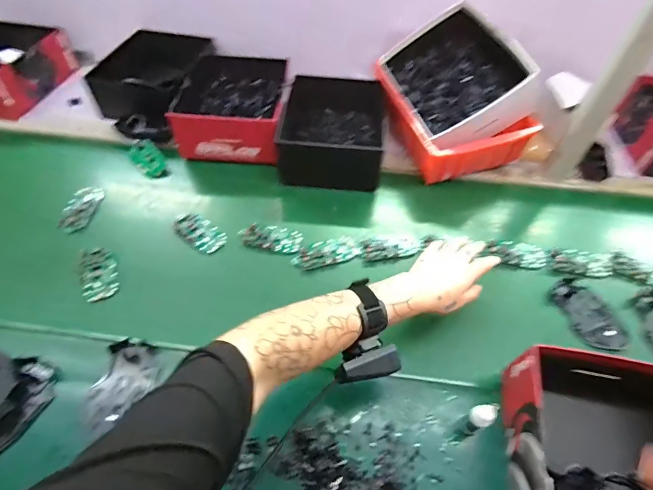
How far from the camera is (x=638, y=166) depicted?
29.13 inches

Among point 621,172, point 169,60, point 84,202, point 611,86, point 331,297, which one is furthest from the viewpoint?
point 169,60

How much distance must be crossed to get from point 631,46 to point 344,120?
18.59 inches

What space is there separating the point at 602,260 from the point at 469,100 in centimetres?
34.3

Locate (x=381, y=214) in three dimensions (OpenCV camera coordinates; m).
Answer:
(0.107, -0.058, 0.728)

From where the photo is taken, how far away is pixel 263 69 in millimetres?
816

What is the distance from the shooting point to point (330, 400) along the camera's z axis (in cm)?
45.8

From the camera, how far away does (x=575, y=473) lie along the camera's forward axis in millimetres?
389

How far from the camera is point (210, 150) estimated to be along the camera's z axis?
2.348 ft

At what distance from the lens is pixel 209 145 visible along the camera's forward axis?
27.94 inches

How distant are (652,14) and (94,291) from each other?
0.845 m

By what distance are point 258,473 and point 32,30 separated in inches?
45.65

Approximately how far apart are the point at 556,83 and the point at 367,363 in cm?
77.5

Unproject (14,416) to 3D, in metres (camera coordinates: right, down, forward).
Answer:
(-0.361, 0.199, 0.429)

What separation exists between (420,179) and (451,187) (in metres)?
0.071

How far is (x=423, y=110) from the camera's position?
27.33 inches

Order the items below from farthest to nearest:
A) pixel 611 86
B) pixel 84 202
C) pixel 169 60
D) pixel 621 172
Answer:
pixel 169 60
pixel 621 172
pixel 84 202
pixel 611 86

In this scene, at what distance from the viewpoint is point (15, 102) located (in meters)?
0.803

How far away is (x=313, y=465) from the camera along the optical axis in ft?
1.330

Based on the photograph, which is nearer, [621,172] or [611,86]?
[611,86]

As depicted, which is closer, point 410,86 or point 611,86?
point 611,86

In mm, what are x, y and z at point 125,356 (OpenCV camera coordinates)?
(-251, 140, 466)

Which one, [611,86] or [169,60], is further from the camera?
[169,60]
